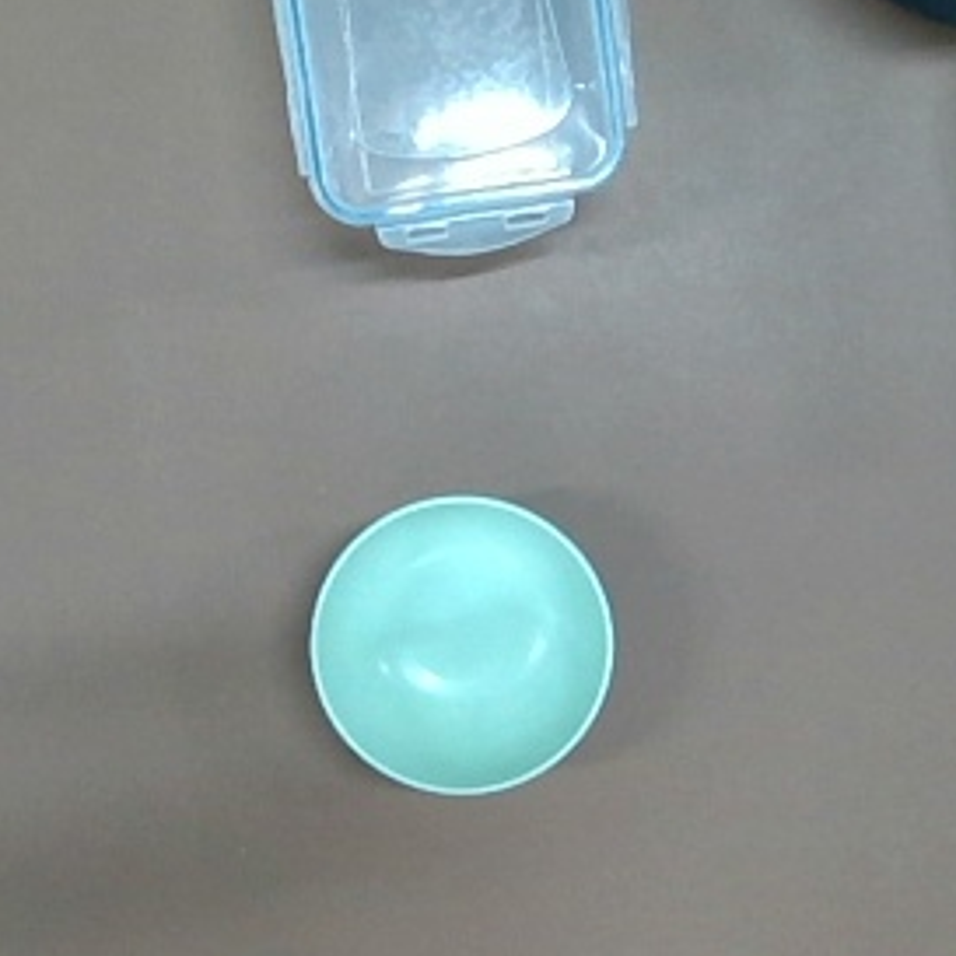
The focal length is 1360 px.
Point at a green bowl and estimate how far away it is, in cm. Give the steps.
Position in the image: (463, 632)
Endpoints: (313, 646), (611, 646)
Span in the image = 611 - 313 = 298 px
Physical span ≈ 13.9 cm
Depth = focal length * physical span / span in the image = 1360 * 13.9 / 298 = 63.4 cm
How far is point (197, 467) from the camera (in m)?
0.643
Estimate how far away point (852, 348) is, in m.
0.630
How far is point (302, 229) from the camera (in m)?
0.627
